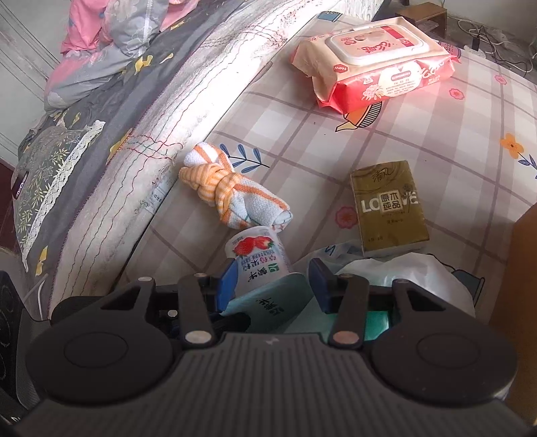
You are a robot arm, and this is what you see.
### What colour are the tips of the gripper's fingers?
The fingertips are blue.

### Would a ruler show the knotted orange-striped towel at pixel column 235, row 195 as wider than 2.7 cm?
Yes

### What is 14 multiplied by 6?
14 multiplied by 6 is 84.

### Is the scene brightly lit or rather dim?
Rather dim, with soft light

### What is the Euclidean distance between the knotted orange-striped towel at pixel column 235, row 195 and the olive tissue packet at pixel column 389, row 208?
~13.1 cm

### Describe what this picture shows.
A black gripper reaches in from the bottom of the view over a checked cloth with small flowers on it. Several packets and a knotted striped cloth lie on the surface. Patterned fabric and a pink bundle are at the upper left, and some cables are at the upper right.

